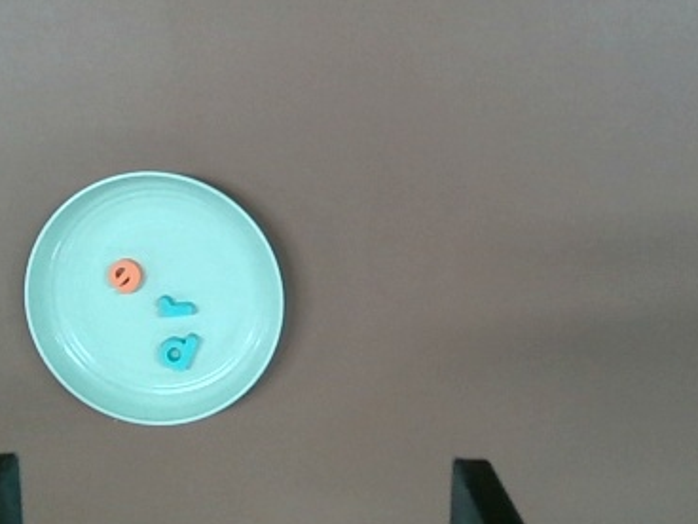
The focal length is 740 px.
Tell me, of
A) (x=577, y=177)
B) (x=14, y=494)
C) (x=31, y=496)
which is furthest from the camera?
(x=31, y=496)

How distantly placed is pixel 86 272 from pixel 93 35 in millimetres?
183

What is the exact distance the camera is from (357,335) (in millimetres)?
589

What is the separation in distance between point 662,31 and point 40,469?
1.969ft

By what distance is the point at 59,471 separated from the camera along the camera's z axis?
607mm

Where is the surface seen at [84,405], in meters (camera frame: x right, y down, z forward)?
(-0.217, 0.117, 0.595)

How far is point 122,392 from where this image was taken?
58.1 centimetres

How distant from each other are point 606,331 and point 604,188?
0.370 feet

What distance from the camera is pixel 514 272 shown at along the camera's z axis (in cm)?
58.3

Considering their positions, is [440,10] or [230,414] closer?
[440,10]

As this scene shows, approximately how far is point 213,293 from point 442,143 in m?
0.211

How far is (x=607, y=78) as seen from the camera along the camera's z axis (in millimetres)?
553

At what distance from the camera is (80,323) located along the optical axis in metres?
0.572

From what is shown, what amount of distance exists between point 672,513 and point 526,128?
34.0 cm

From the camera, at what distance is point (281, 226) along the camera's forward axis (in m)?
0.568

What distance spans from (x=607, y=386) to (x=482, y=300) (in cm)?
12.3

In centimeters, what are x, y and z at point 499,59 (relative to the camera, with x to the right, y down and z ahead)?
(11.2, -15.1, 54.6)

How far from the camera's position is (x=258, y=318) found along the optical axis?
1.871 feet

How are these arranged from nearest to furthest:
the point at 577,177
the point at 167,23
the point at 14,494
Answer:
1. the point at 14,494
2. the point at 167,23
3. the point at 577,177

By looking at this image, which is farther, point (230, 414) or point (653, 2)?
point (230, 414)

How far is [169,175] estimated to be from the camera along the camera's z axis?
1.736 ft

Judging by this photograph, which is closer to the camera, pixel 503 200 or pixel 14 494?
pixel 14 494

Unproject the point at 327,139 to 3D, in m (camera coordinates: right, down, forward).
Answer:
(-0.017, -0.093, 0.554)
